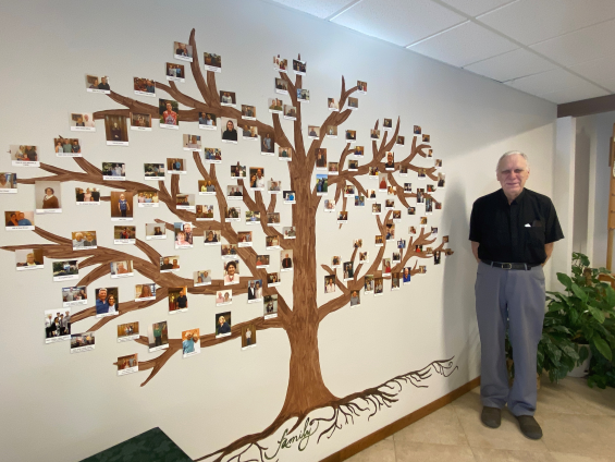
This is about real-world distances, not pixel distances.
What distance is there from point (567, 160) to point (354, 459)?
3.18m

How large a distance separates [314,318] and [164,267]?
819 mm

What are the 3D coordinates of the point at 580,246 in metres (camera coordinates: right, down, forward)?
(2.89, 0.17, 3.97)

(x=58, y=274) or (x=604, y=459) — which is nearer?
(x=58, y=274)

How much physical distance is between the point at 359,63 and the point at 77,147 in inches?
57.8

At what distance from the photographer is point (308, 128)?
189cm

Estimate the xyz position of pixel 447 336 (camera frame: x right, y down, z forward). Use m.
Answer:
(1.02, 0.76, 2.72)

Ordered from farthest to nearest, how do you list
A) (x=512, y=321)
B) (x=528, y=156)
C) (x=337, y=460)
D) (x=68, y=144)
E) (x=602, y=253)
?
(x=602, y=253)
(x=528, y=156)
(x=512, y=321)
(x=337, y=460)
(x=68, y=144)

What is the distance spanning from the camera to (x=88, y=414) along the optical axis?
4.46 ft

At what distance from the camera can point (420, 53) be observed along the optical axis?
235 cm

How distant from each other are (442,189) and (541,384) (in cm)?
188

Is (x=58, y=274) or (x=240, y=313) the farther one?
(x=240, y=313)

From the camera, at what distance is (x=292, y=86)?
1820mm

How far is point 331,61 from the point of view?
1.95m

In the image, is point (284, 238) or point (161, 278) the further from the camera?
point (284, 238)

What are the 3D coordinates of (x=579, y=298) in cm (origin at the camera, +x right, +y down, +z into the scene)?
(209, 51, 287)

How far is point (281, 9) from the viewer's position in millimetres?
1749

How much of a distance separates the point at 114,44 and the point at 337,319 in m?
1.61

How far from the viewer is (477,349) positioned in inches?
117

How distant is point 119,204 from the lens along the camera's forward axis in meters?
1.40

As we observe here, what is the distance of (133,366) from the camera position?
1447 millimetres

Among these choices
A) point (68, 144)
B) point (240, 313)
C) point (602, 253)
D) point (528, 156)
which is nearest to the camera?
point (68, 144)

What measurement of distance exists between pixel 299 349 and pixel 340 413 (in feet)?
1.67
